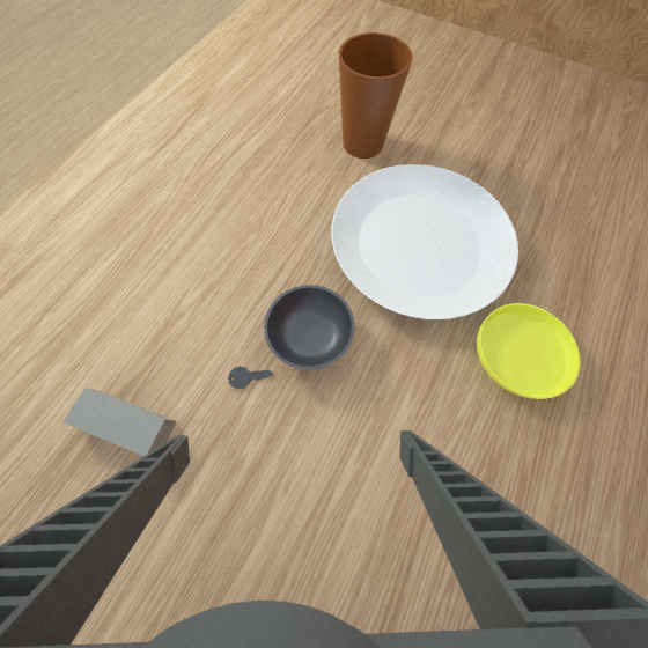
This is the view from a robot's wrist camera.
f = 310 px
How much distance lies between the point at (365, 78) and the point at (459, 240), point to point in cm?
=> approximately 18.7 cm
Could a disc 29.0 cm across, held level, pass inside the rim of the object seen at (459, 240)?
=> no
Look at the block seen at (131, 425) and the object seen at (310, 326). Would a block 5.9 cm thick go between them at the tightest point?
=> yes
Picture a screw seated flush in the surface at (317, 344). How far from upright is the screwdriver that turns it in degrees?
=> approximately 1 degree
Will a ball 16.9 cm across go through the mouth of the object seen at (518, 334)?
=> no
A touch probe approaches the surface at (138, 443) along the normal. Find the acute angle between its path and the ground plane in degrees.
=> approximately 90 degrees
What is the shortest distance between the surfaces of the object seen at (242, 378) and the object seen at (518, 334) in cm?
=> approximately 19.5 cm
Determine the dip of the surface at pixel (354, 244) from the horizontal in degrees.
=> approximately 22 degrees
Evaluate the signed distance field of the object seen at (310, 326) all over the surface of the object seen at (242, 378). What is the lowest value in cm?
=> approximately 2.0 cm
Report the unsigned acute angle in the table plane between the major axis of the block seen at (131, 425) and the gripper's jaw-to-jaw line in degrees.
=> approximately 21 degrees
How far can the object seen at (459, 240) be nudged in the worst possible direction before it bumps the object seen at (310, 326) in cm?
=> approximately 1.9 cm
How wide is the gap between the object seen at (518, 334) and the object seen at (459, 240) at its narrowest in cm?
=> approximately 0.9 cm
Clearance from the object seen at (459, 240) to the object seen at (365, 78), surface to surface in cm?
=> approximately 3.9 cm
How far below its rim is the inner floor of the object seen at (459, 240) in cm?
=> approximately 1.6 cm
